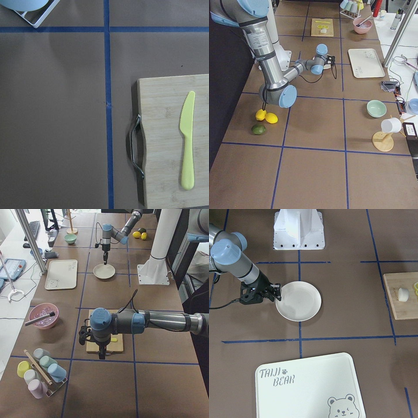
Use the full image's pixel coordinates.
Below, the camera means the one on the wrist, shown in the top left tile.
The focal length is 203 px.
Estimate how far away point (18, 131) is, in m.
0.354
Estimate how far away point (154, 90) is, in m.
0.357
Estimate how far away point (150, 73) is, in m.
0.369
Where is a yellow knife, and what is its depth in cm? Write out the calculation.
Position in the image: (186, 139)
Edges: (186, 190), (187, 94)
Size in the image = sqrt((187 - 186)**2 + (190 - 94)**2) = 96 px
Physical size ~ 17.1 cm
Depth = focal length * physical size / size in the image = 203 * 17.1 / 96 = 36.2 cm
